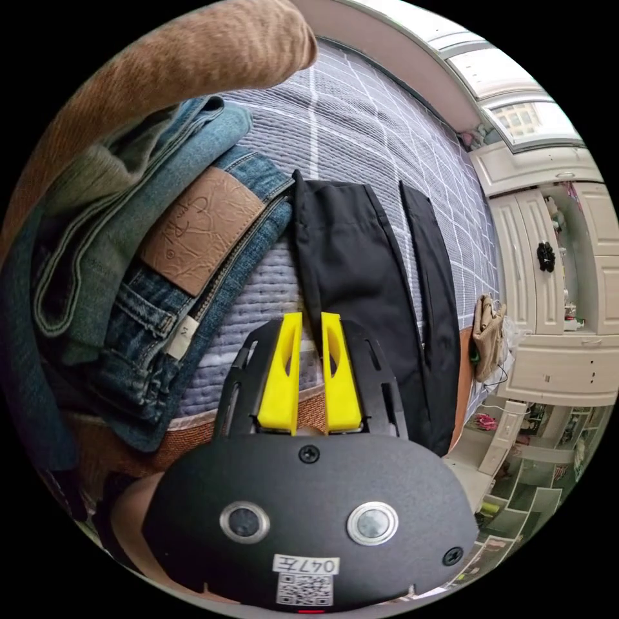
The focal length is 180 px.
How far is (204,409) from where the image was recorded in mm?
277

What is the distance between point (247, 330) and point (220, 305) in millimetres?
72

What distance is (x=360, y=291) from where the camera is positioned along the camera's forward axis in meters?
0.444

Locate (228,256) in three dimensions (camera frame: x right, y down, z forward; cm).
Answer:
(-12.8, -9.1, 25.8)

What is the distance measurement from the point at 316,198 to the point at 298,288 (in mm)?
232

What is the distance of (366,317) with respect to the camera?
1.502 feet

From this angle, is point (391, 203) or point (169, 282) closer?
point (169, 282)

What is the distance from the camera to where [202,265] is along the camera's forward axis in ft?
0.731

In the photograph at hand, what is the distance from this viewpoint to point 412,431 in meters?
0.645

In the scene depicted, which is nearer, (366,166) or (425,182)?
(366,166)

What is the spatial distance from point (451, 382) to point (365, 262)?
3.210 feet

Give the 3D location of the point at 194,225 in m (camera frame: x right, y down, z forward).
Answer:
(-0.166, -0.128, 0.210)

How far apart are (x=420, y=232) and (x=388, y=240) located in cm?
26.1

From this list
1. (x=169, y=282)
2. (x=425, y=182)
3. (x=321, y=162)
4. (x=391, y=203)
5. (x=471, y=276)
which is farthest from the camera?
(x=471, y=276)

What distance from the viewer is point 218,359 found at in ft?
0.966

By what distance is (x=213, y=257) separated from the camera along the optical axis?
0.230m

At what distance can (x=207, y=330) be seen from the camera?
10.21 inches

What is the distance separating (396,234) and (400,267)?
0.125 meters

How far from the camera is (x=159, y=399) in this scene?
19.4 centimetres

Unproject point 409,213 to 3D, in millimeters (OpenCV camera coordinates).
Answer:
(388, -399, 586)

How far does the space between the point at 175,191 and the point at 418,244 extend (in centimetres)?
75.2

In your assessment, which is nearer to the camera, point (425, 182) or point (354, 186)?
point (354, 186)

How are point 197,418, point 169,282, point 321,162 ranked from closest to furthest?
point 169,282 < point 197,418 < point 321,162
